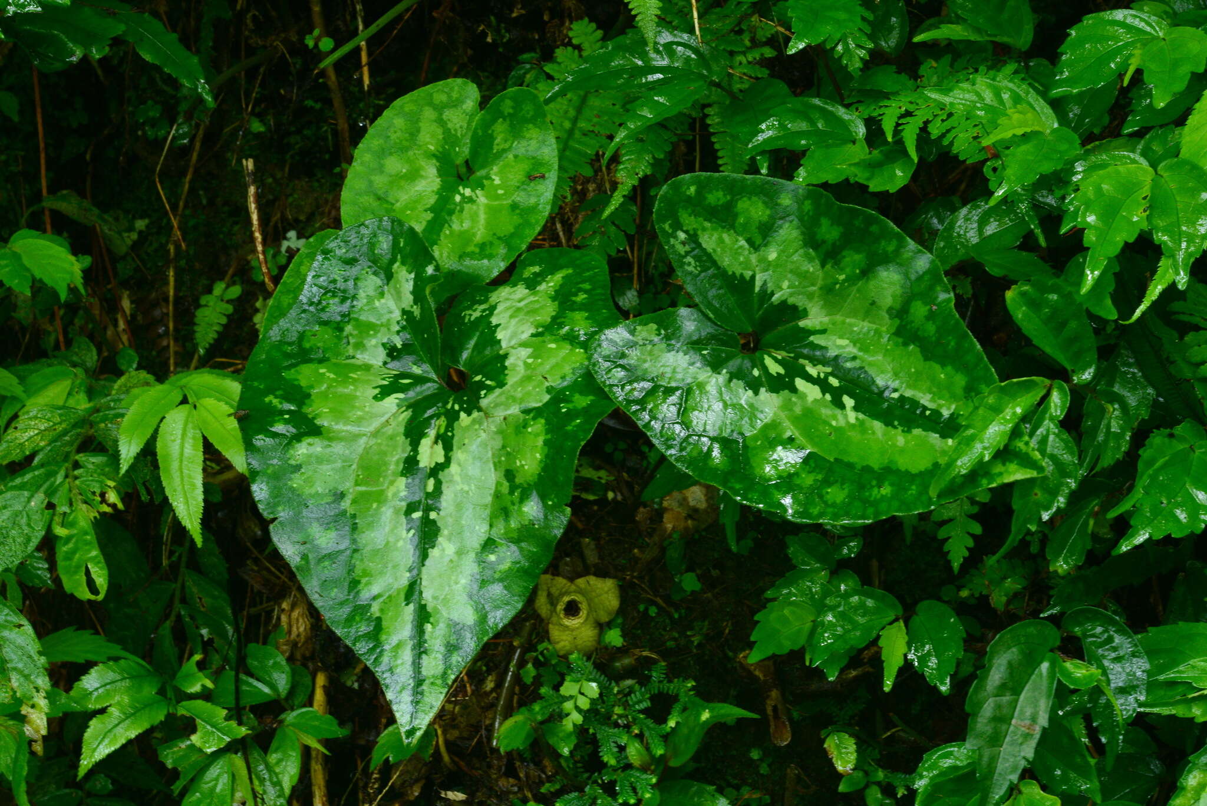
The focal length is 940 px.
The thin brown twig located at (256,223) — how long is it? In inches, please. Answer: 1.9 inches.
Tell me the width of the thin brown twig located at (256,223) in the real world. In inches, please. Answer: 0.1 inches.
